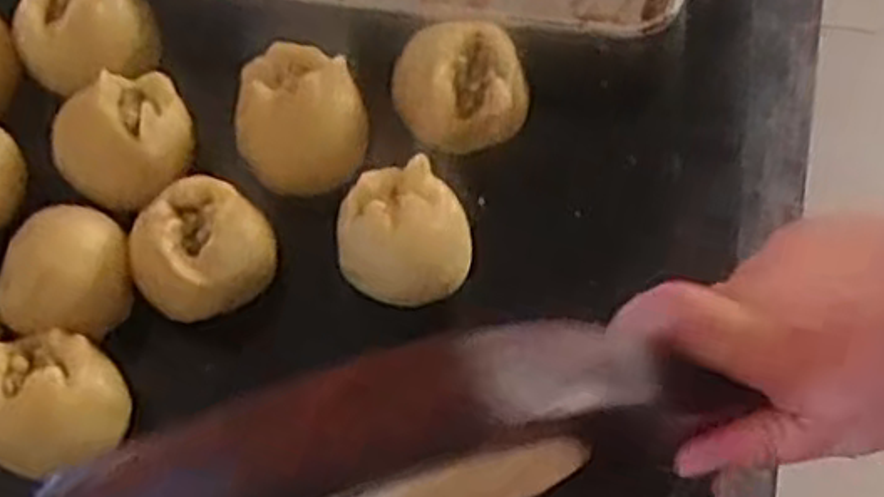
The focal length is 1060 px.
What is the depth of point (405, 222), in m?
0.548
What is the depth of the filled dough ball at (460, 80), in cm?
61.5
